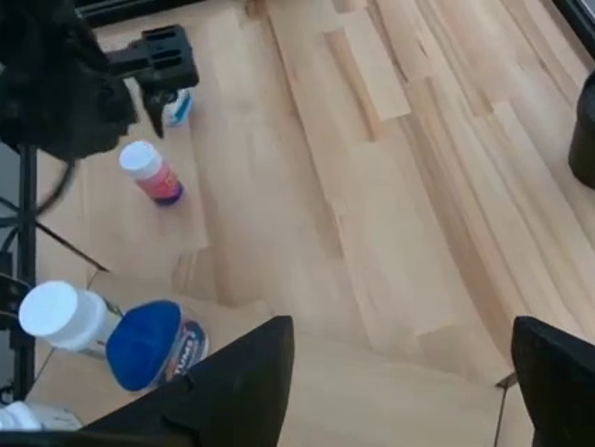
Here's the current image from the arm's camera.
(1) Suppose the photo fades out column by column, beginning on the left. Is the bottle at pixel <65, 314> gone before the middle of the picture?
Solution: Yes.
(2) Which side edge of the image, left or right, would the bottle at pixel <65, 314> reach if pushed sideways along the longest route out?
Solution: Right.
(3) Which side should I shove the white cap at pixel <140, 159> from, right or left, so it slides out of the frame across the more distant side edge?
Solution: Left.
